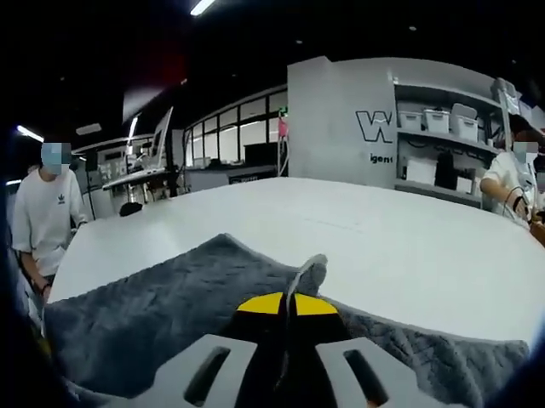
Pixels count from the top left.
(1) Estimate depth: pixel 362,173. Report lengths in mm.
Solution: around 2333 mm
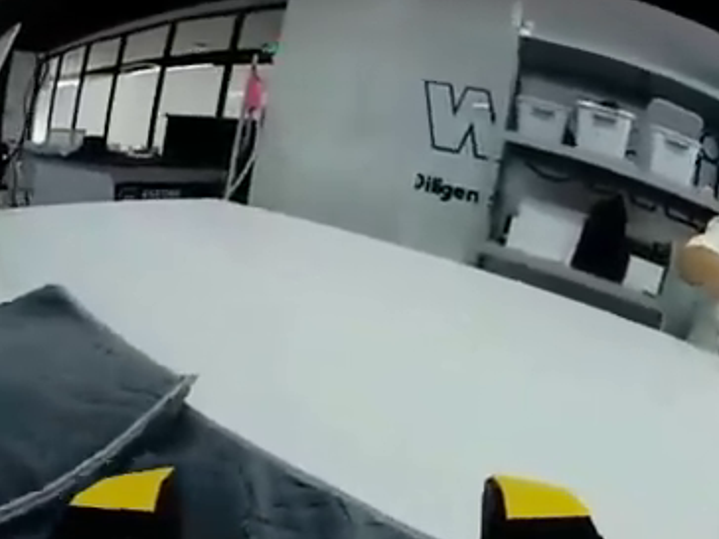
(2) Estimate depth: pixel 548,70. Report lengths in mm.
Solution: around 2121 mm
